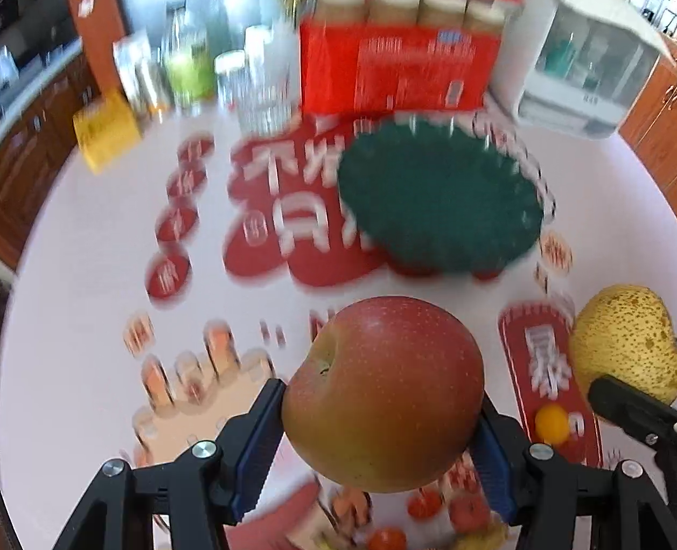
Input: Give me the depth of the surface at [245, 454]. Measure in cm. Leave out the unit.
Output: 7.4
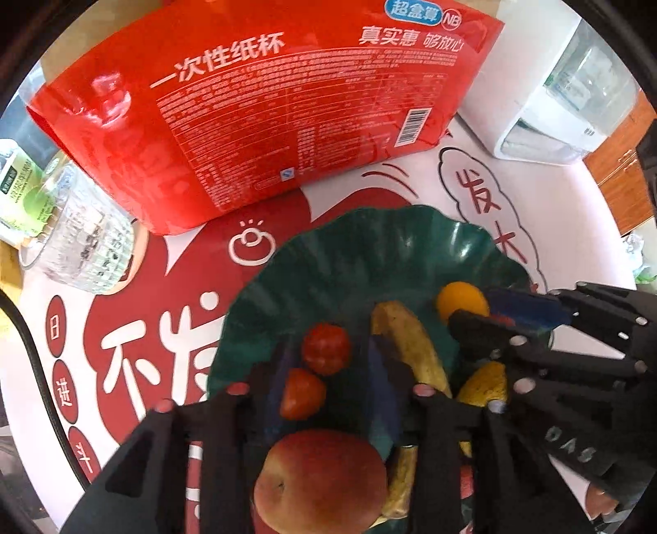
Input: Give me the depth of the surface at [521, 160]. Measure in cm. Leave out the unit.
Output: 21.7
